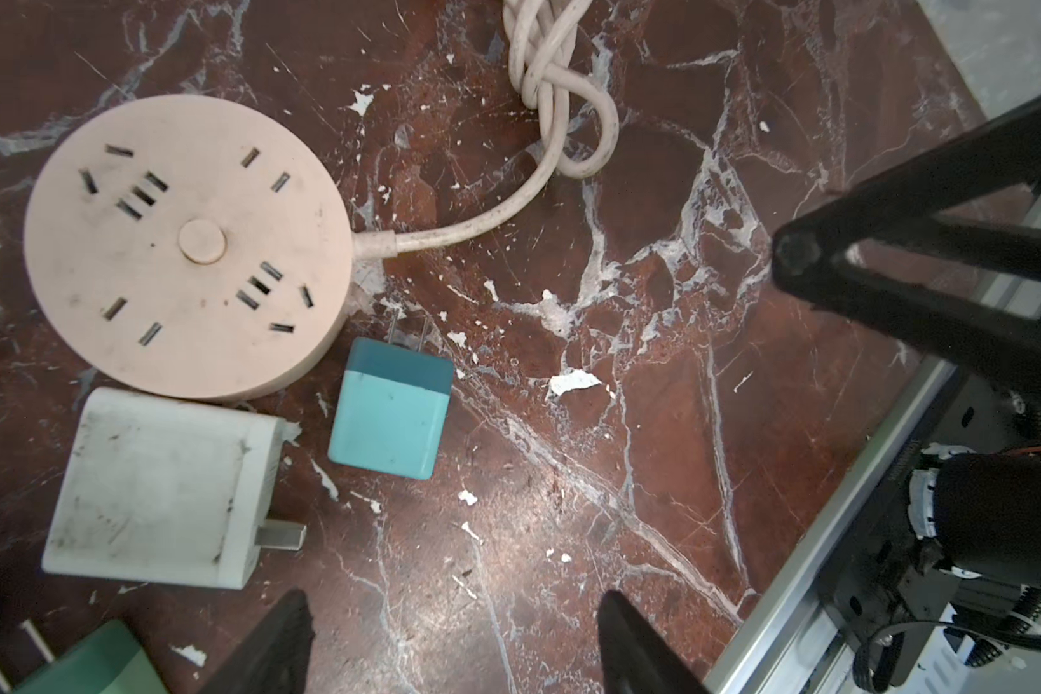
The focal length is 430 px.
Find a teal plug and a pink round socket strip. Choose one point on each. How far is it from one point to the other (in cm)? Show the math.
Teal plug: at (394, 397), depth ≈ 16.2 cm
Pink round socket strip: at (191, 246), depth ≈ 14.6 cm
Offset in the image plane ≈ 8.3 cm
Depth offset = 16.2 - 14.6 = 1.6 cm
Total distance = sqrt(offset in the image plane^2 + depth offset^2) = sqrt(8.3^2 + 1.6^2) = 8.5 cm
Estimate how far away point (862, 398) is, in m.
0.263
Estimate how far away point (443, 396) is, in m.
0.168
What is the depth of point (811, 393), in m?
0.253
